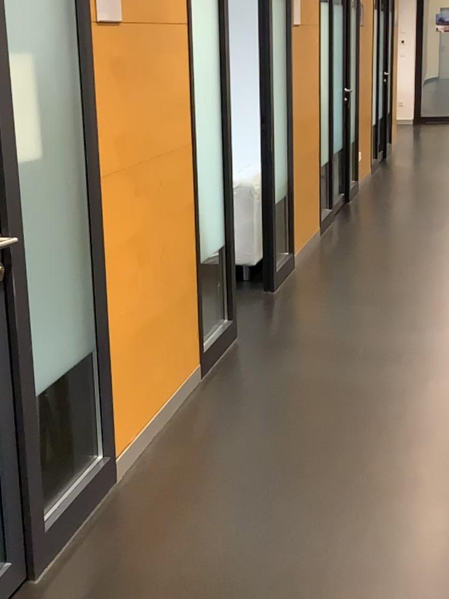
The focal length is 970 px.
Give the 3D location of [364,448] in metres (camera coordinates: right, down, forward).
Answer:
(0.52, 0.55, 3.65)

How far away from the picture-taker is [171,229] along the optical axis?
3.93 meters

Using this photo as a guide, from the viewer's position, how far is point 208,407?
4089mm

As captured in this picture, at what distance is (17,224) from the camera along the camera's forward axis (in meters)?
2.59

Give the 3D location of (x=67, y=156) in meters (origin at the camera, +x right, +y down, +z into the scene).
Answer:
(-0.49, -0.44, 2.99)

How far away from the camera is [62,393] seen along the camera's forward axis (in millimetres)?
3079

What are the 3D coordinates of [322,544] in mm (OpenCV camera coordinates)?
(299, 744, 2992)

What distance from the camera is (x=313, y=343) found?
189 inches

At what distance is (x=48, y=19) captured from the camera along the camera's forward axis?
2.88m

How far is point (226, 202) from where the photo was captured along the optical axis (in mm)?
4789

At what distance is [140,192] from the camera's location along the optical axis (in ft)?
11.9

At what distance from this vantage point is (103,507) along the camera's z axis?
3.27 m
